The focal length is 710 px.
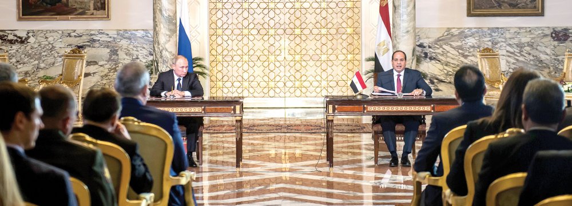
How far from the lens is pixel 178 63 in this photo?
8.28 meters

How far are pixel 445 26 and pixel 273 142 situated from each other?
4568 mm

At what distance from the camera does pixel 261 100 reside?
47.2ft

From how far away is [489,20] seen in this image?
13156 mm

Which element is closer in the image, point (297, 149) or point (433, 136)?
point (433, 136)

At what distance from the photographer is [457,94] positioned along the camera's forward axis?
4281 mm

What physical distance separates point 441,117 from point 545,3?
32.1 feet

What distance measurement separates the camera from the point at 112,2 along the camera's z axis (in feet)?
43.8

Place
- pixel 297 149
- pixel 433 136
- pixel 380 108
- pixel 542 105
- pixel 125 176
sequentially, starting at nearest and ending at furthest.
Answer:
pixel 542 105, pixel 125 176, pixel 433 136, pixel 380 108, pixel 297 149

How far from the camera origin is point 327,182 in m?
6.97

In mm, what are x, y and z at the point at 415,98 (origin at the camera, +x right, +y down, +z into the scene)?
(1372, -45, 7512)

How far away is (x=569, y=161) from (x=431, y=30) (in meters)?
11.0

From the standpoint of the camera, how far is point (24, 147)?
2.05 meters

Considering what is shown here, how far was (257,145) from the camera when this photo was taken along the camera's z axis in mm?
10125

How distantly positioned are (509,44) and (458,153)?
407 inches

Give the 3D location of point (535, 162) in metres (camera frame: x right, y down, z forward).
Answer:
(0.85, 0.20, 2.41)

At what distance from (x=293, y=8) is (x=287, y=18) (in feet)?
0.75

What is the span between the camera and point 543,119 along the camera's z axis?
2668mm

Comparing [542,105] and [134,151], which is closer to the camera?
[542,105]

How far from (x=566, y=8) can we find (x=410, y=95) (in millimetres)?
6431

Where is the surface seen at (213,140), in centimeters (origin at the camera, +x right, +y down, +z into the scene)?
(-112, 57, 1086)

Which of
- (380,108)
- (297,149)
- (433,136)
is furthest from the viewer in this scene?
(297,149)

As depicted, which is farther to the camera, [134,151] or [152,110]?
[152,110]
